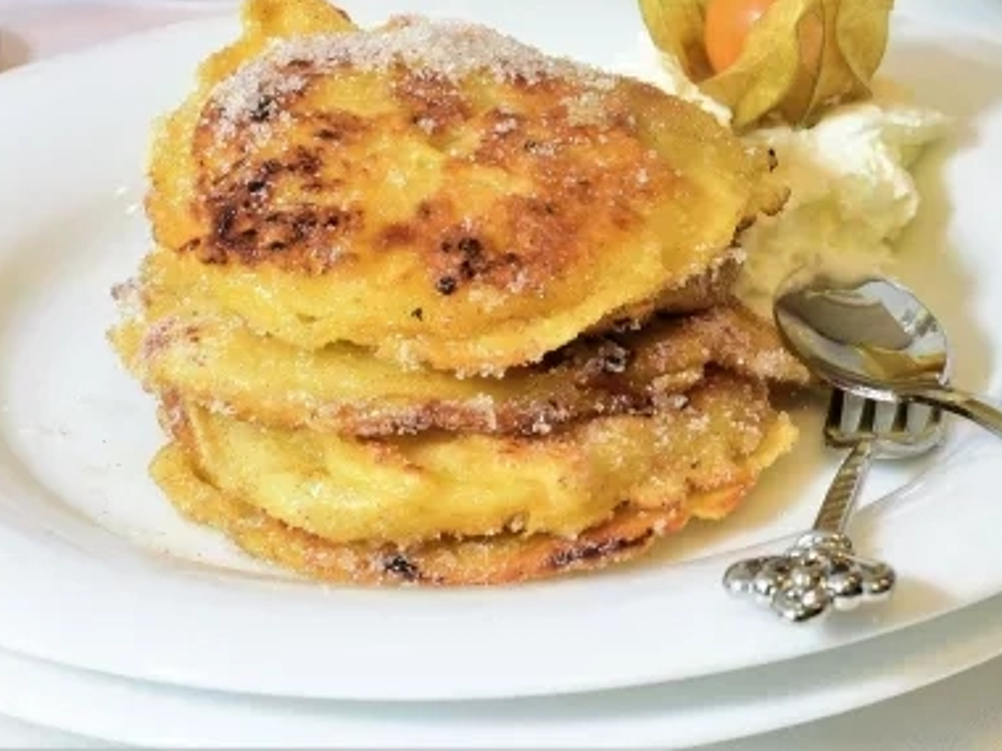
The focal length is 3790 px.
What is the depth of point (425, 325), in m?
0.507
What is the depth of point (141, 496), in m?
0.523
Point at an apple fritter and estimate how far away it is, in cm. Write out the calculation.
Location: (433, 393)
Endpoints: (133, 372), (802, 372)
Apparent size = 802 - 133 = 669 px
Actual size ~ 9.1 cm
Depth = focal length * actual size / apparent size = 3790 * 9.1 / 669 = 51.6 cm
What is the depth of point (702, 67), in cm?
60.5
